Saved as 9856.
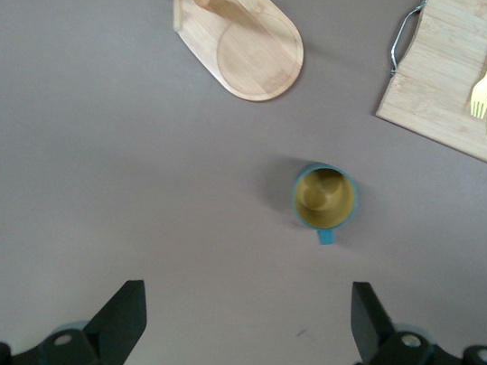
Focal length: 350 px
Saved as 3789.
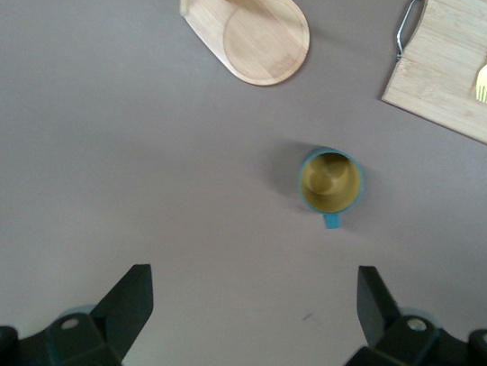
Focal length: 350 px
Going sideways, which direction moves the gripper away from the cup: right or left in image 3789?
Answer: left
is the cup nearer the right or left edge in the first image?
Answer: right
